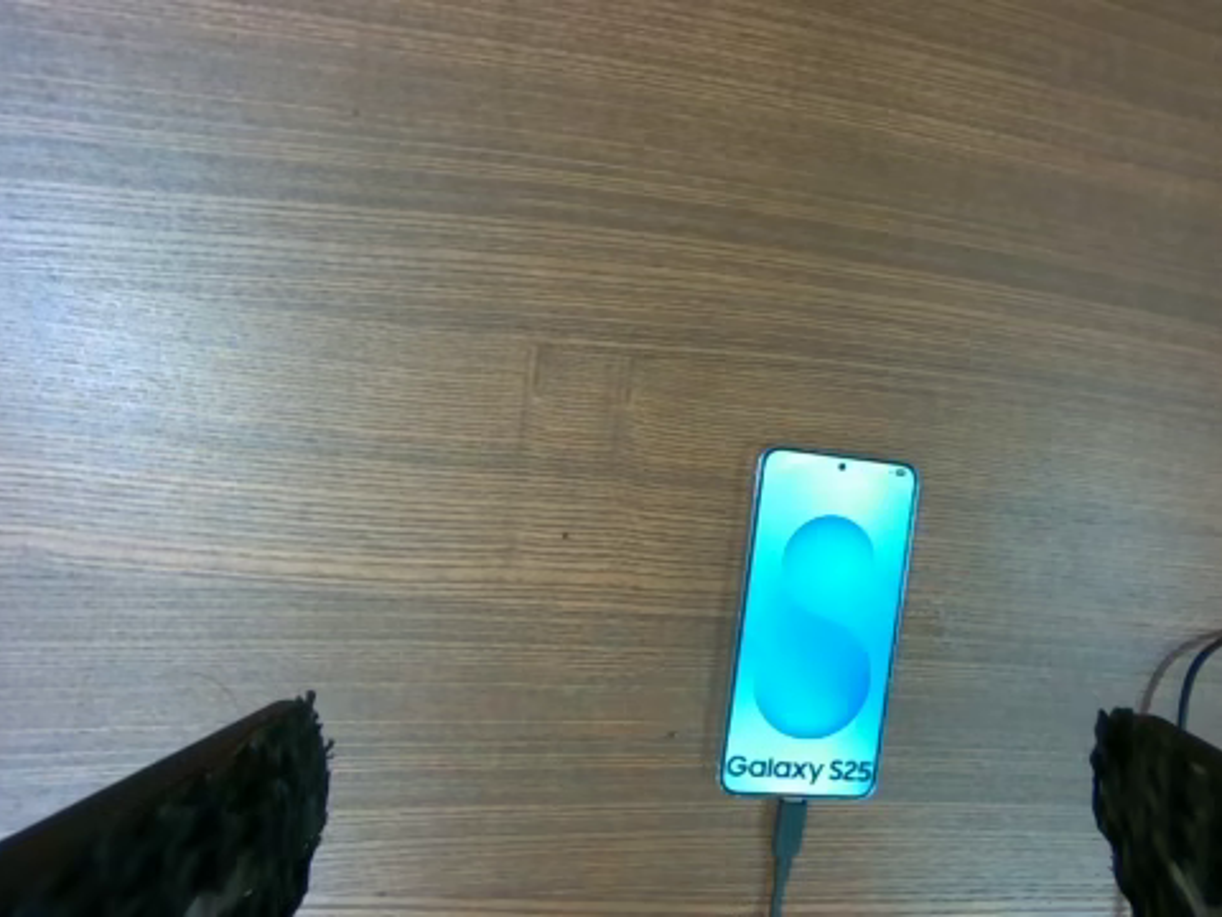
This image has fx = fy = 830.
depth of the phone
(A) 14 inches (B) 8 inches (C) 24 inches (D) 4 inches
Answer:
A
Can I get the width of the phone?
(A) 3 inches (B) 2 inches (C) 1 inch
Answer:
A
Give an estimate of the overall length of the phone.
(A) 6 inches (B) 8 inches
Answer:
A
